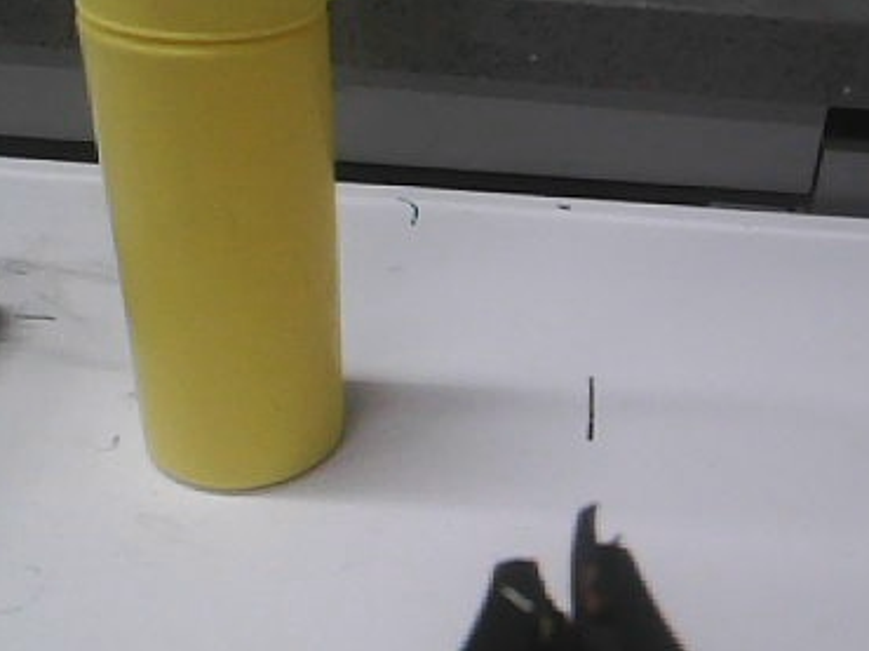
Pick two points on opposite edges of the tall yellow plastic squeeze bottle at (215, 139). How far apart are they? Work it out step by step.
Physical size ≈ 5.9 cm
Opposite edges: (101, 150), (333, 129)
Size in the image = √((333 − 101)² + (150 − 129)²) = 233 px
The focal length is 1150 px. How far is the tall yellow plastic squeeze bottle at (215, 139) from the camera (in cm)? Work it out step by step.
Distance = focal length × physical size / size in the image = 1150 × 5.9 / 233 = 29.1 cm
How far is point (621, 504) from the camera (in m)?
0.364
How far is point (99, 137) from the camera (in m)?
0.301
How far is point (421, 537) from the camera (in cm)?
34.5
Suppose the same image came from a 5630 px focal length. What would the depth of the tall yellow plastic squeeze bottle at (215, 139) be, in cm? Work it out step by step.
Distance = focal length × physical size / size in the image = 5630 × 5.9 / 233 = 142.6 cm
